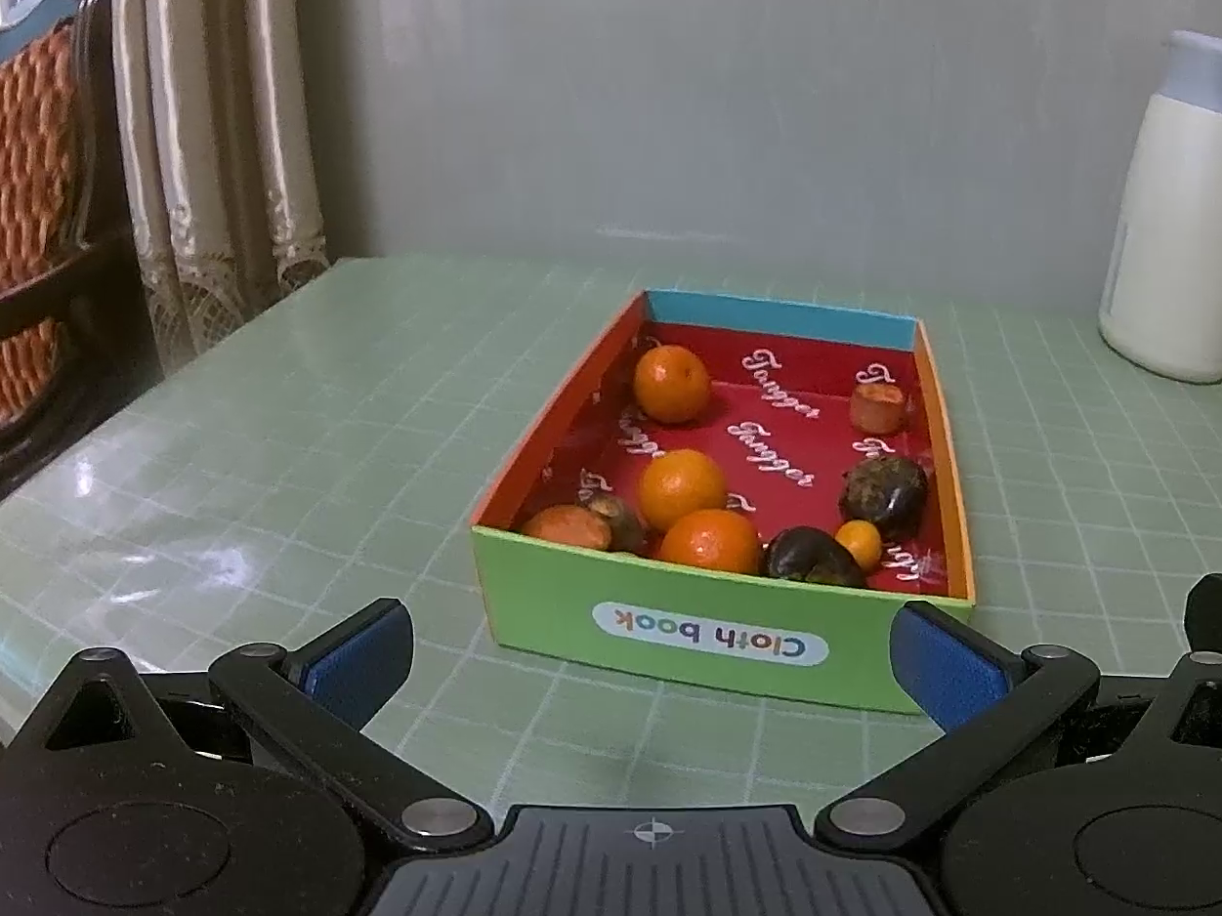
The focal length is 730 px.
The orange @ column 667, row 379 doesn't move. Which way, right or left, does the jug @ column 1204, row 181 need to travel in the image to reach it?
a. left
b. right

a. left

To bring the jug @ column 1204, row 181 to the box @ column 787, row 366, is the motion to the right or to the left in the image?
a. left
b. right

a. left

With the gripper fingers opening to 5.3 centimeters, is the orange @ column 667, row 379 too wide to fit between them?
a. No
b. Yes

a. No

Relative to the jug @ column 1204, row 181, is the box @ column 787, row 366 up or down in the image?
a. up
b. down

b. down

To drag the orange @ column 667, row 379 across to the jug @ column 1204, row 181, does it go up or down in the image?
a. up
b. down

a. up

